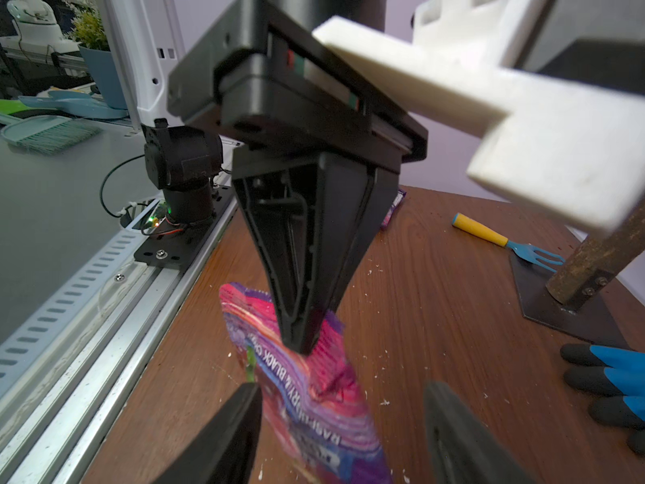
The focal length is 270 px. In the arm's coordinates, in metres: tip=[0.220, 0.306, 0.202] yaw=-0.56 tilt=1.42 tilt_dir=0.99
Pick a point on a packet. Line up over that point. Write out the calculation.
Packet: at (310, 402)
Spot straight below the gripper: (320, 440)
Offset right in the picture ≈ -0.006 m
Offset up in the picture ≈ 0.010 m
Picture right, in the arm's axes = (cos(yaw), sin(yaw)) = (cos(-0.56), sin(-0.56)) = (0.847, -0.531)
Picture up, in the arm's axes = (-sin(yaw), cos(yaw)) = (0.531, 0.847)
Move = offset right × picture right + offset up × picture up = -0.006 × (0.847, -0.531) + 0.010 × (0.531, 0.847) = (0.000, 0.012) m
New position = tip + move = (0.220, 0.306) + (0.000, 0.012) = (0.220, 0.318) m
Length of the move = √(0.000² + 0.012²) = 0.012 m
Lined up already (within 0.02 m)? 0.012 < 0.02, so yes
